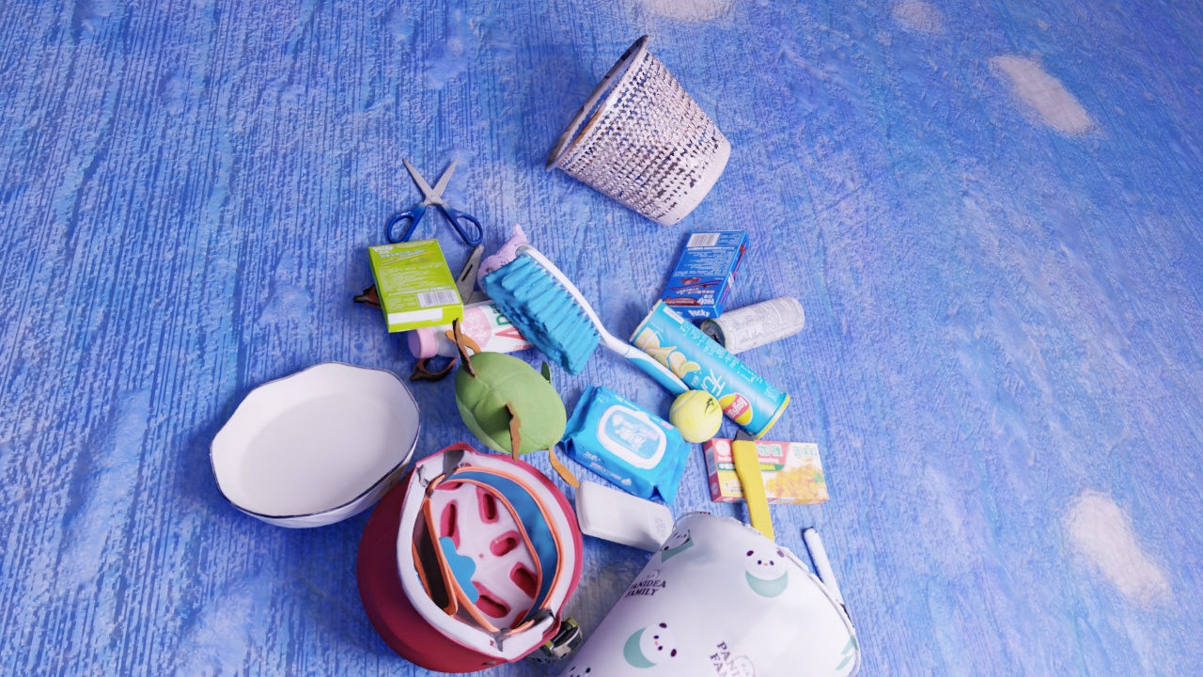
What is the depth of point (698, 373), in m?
1.077
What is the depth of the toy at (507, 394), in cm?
91.6
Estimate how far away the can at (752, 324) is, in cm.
118.4
